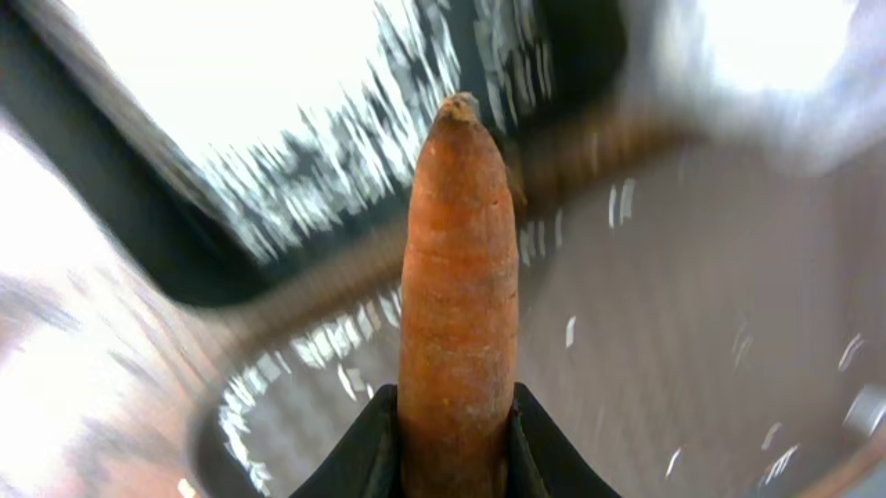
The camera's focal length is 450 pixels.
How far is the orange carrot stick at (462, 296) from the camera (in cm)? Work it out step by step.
Physical size ≈ 2.1 cm
Endpoints: (403, 294), (516, 298)
Apparent size = √((516 - 403)² + (298 - 294)²) = 113 px
Distance = focal length · physical size / apparent size = 450 · 2.1 / 113 = 8.4 cm
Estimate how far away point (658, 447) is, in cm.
29.4
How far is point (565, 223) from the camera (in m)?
0.227
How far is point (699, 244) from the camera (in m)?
0.257
